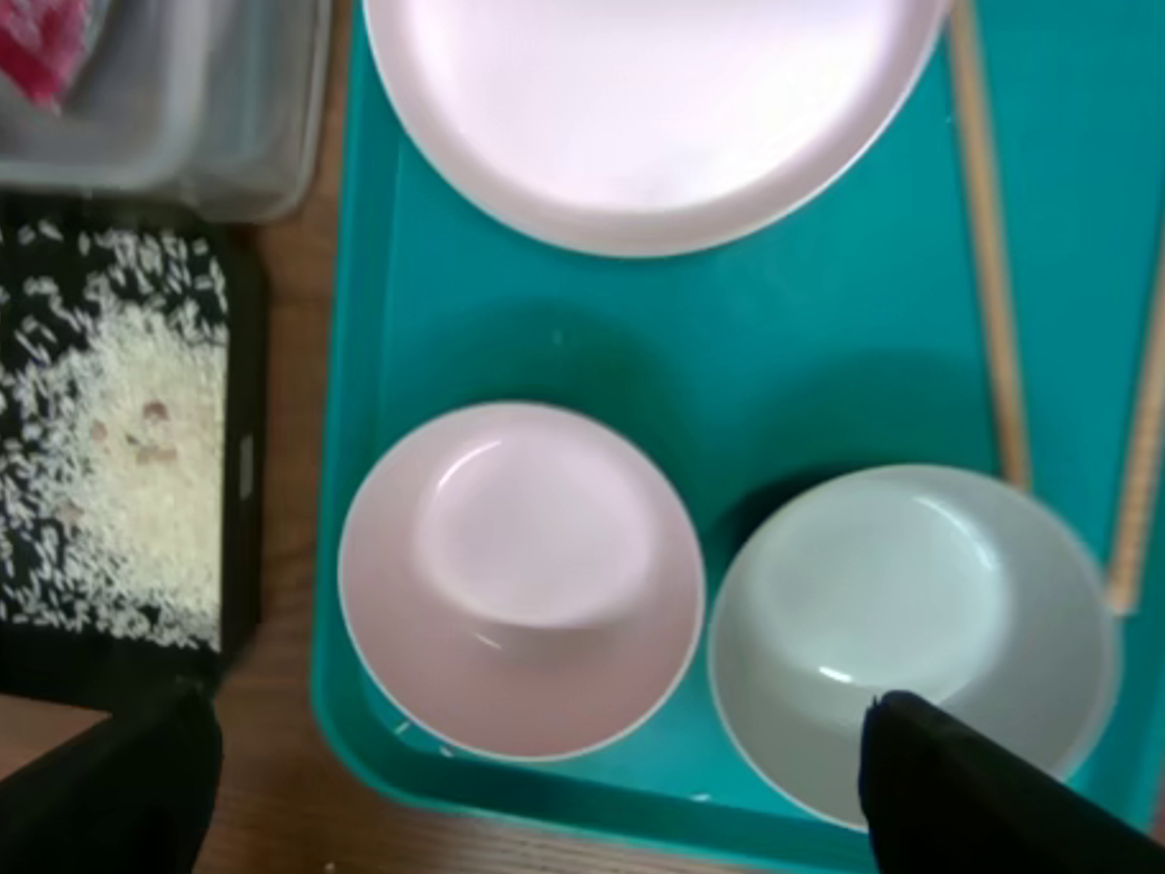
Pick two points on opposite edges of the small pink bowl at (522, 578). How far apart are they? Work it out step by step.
True size ~ 11.9 cm
Edges: (341, 582), (703, 582)
Size in pixels = 703 - 341 = 362 px
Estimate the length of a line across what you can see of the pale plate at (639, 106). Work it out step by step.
True size ~ 15.9 cm
Edges: (397, 112), (892, 112)
Size in pixels = 892 - 397 = 495 px
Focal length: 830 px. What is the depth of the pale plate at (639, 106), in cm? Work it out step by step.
Depth = focal length * true size / size in pixels = 830 * 15.9 / 495 = 26.7 cm
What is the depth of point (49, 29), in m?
0.282
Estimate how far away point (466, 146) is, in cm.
28.4
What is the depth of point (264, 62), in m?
0.267
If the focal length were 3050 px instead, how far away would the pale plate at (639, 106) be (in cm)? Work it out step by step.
Depth = focal length * true size / size in pixels = 3050 * 15.9 / 495 = 98.0 cm
